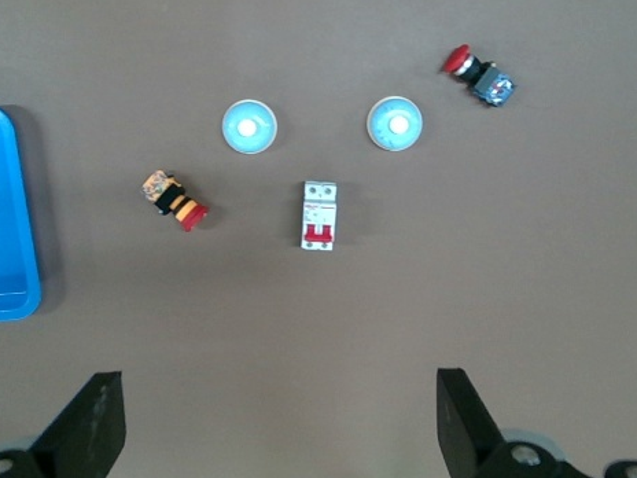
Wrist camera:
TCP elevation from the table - 48.8 centimeters
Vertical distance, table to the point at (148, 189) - 3.0 centimeters
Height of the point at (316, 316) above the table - 0.0 centimeters
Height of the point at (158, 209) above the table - 3.1 centimeters
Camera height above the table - 63.9 centimeters
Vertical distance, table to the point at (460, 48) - 2.0 centimeters
